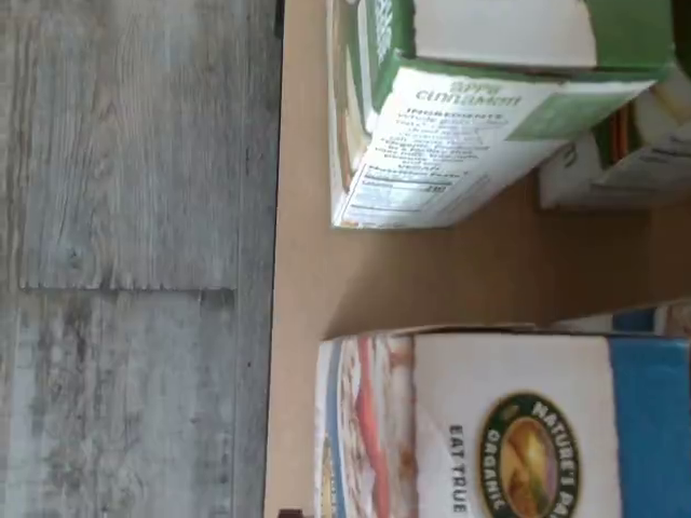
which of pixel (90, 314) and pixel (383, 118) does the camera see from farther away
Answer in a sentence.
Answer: Given pixel (90, 314) and pixel (383, 118), the farther one from the lens is pixel (90, 314).
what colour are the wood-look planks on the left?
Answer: Weathered grey
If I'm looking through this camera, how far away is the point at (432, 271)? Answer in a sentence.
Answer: The point at (432, 271) has a depth from the camera of 342 millimeters.
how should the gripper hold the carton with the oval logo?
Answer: Grip it gently across opposite flat sides so the thin cardboard doesn't crush.
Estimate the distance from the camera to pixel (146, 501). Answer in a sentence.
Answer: The range from the camera to pixel (146, 501) is 393 millimeters.
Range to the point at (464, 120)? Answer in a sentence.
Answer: The point at (464, 120) lies at roughly 173 millimeters from the camera.
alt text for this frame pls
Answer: Cartons of packaged food on a tan surface beside a grey wood-look floor, seen from a tilted camera.
